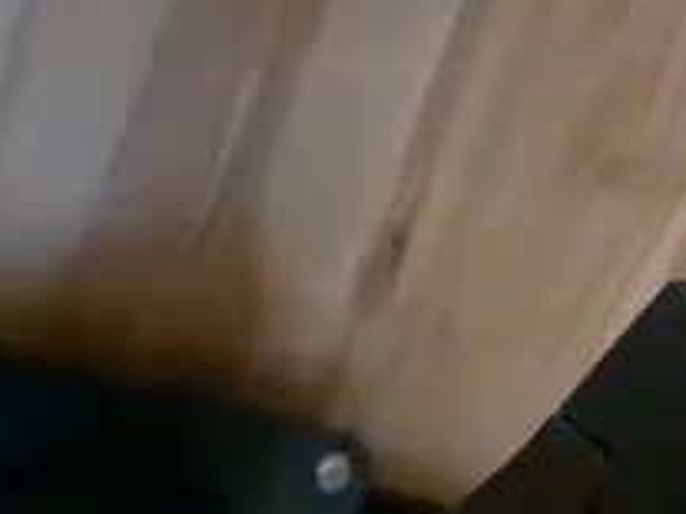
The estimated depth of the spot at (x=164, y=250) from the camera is 31 cm.
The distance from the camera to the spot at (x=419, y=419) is 33 cm.
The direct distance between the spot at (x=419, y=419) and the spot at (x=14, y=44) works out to 15 cm.
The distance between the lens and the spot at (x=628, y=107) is 30 cm.
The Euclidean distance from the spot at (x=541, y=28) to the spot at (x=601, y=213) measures 6 cm.
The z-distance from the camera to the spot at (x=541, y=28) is 29 cm.
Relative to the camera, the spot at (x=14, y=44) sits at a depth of 29 cm.
